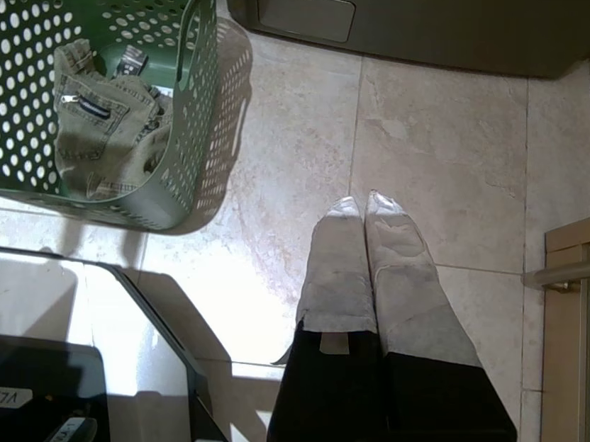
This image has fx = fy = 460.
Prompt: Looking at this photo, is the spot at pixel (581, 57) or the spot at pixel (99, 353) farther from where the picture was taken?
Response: The spot at pixel (581, 57)

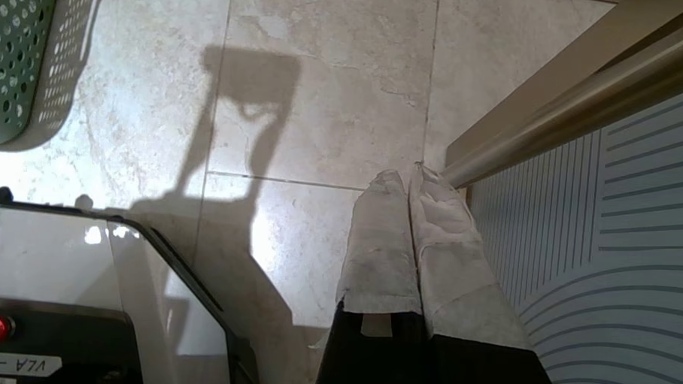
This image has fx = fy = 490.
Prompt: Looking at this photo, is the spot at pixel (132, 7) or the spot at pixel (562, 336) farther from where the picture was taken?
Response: The spot at pixel (132, 7)

